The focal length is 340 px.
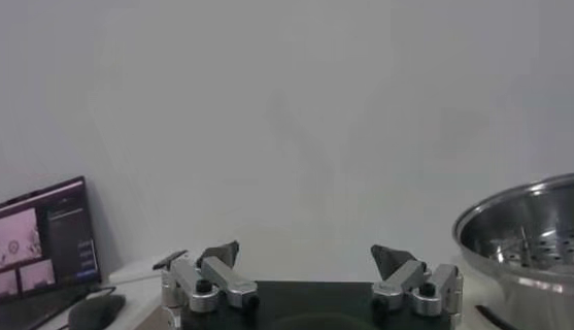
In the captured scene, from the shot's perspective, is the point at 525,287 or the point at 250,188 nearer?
the point at 525,287

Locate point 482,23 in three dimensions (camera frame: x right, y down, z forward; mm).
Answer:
(359, -259, 611)

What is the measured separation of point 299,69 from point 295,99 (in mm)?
60

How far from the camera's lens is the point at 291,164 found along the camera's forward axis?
2.335ft

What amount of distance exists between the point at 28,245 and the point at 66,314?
29.4cm

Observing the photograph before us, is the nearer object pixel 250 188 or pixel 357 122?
pixel 357 122

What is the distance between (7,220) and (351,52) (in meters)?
0.901

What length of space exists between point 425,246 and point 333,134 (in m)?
0.291

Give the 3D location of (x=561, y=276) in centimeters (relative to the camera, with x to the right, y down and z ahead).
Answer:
(20.9, 8.5, 25.1)

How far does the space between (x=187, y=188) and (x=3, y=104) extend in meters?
0.523

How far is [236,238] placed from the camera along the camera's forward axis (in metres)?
0.752

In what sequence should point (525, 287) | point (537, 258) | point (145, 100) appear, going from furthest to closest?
point (145, 100)
point (537, 258)
point (525, 287)

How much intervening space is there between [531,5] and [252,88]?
1.755 ft

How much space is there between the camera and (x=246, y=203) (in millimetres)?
740

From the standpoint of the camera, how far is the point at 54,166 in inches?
32.66

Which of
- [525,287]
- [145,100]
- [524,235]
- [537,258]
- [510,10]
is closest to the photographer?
[525,287]

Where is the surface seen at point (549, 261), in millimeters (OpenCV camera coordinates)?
(316, 116, 397)

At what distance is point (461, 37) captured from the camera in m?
0.621

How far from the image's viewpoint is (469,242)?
1.372ft

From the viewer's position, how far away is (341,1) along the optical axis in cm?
66.1

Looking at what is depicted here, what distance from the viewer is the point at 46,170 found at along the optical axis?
2.737ft

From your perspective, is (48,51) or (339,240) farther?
(48,51)

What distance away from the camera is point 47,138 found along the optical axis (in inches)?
32.54
